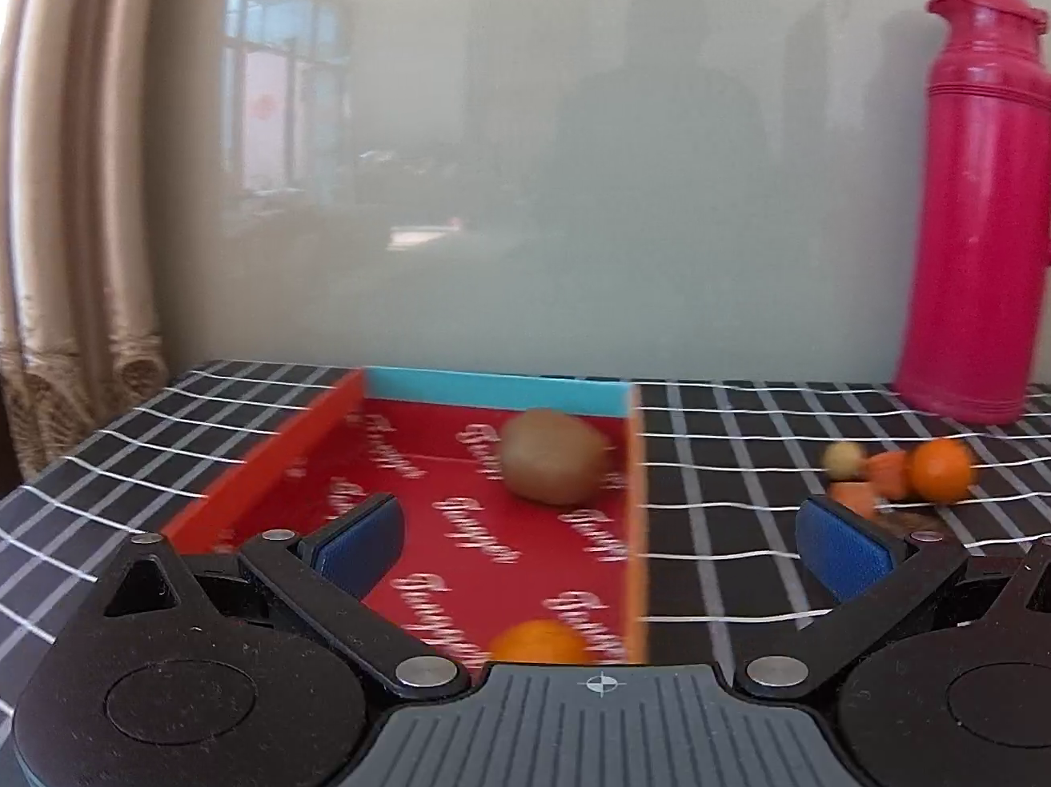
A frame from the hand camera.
How far should the jaws open to grab the brown kiwi seen at (553, 455)? -> approx. 62 mm
Depth to the brown kiwi seen at (553, 455), please. -> approx. 307 mm
Please tell me the depth of the orange seen at (541, 643) as seen from the camera. -> approx. 173 mm
how far away is the red box seen at (267, 483) from the camera in this shot -> approx. 242 mm
